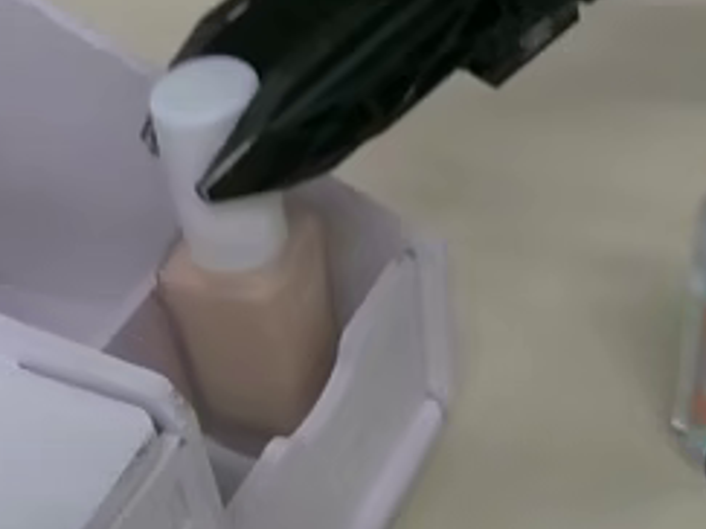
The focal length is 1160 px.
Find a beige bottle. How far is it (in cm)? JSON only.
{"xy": [222, 280], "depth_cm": 28.2}
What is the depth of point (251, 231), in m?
0.27
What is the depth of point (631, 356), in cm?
35.4
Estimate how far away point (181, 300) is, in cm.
29.0
